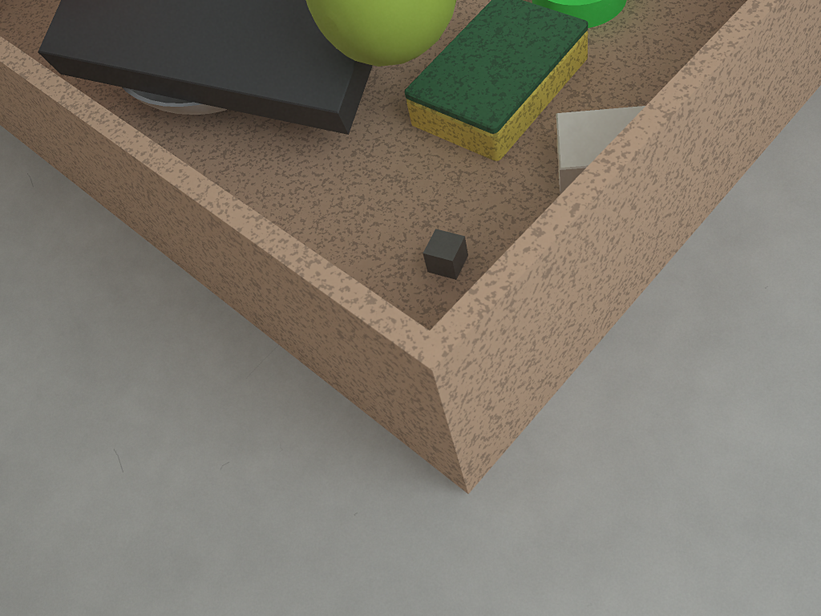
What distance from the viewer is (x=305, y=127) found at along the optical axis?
54.6 cm

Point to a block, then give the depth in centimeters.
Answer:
(446, 253), 44.7 centimeters

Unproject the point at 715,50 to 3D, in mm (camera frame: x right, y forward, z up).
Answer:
(131, 358, 110)

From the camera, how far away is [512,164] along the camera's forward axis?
1.634 ft

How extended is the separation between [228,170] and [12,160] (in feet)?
0.549

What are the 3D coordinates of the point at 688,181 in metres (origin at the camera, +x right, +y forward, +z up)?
(0.134, 0.401, 0.061)

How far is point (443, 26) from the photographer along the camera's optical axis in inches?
17.48

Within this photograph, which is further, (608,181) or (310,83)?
(310,83)

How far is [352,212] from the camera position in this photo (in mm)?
498

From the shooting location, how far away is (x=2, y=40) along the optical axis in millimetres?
451

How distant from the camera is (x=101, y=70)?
0.520 metres

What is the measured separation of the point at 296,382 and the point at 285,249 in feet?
0.406

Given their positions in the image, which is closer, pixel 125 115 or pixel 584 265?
pixel 584 265

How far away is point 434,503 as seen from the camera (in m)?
0.393

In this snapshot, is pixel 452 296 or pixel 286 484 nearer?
pixel 286 484

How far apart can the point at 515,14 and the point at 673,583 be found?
0.351 m

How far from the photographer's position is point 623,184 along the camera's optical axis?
34.0 centimetres

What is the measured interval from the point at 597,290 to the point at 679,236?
0.082m
